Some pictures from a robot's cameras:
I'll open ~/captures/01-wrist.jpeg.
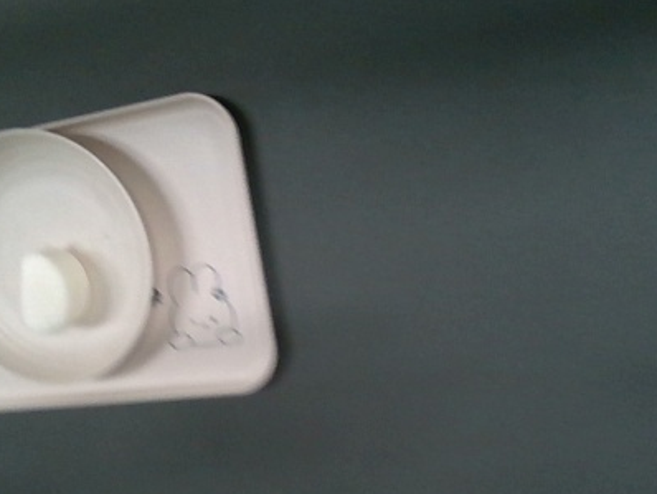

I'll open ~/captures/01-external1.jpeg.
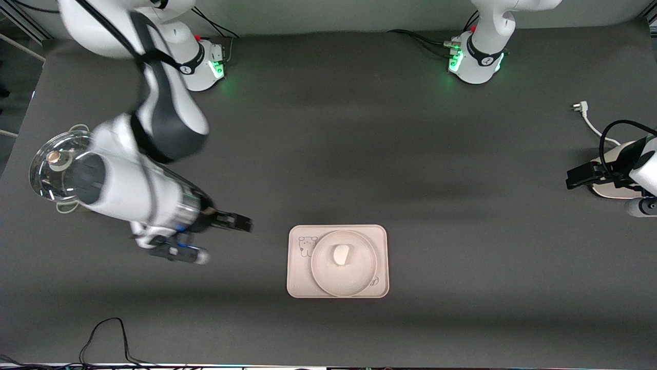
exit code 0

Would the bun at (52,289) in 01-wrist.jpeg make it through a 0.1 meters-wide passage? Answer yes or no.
yes
